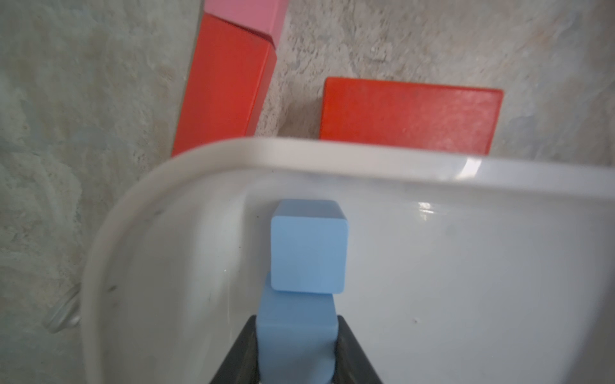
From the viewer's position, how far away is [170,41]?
0.10 metres

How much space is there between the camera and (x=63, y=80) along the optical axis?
10.2 cm

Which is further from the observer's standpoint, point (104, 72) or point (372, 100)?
point (104, 72)

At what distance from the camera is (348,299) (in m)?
0.12

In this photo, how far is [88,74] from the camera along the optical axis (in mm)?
101

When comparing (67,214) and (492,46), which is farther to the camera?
(67,214)

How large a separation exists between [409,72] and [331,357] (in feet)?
0.36

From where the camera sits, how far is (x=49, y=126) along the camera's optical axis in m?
0.11

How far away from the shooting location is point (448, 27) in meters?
0.09

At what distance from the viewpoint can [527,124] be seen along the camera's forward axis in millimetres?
94

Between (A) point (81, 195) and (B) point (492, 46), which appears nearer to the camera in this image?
(B) point (492, 46)

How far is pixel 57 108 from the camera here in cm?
10.5

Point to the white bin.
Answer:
[365, 160]

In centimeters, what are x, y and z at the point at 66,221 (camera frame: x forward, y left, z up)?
(11.8, 12.8, -1.0)

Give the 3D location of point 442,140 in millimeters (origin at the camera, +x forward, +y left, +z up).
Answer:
(73, -49, 20)

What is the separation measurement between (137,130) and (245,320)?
110 mm

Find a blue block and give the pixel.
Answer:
(294, 318)

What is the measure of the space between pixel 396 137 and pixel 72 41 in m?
0.15

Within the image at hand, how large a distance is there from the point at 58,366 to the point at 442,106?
254mm
